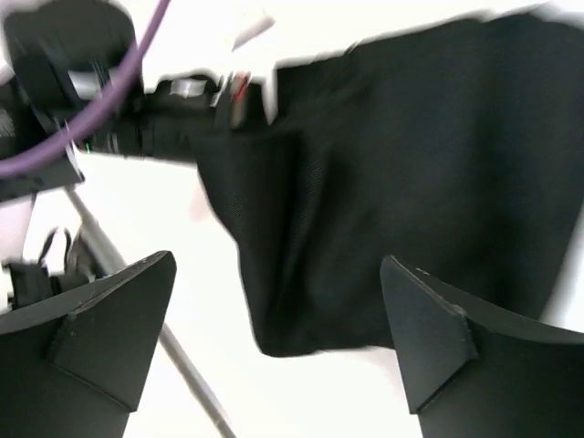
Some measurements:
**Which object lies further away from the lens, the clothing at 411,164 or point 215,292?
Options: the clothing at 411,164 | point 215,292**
point 215,292

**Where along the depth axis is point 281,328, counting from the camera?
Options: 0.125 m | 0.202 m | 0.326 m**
0.326 m

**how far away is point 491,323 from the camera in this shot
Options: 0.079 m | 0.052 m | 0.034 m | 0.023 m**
0.079 m

